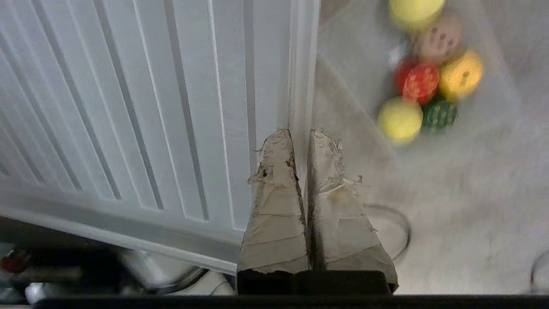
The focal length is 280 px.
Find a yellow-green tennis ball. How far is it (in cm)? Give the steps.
Position in the image: (401, 115)
Endpoints: (393, 142), (406, 99)
Size in pixels = √((406 - 393)² + (142 - 99)²) = 45 px
Real size ≈ 6.7 cm
Distance = focal length × real size / size in pixels = 280 × 6.7 / 45 = 41.7 cm
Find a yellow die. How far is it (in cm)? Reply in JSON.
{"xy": [462, 71], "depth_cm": 37.4}
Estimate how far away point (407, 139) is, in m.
0.421
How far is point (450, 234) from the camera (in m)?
0.621
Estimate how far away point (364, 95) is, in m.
0.458
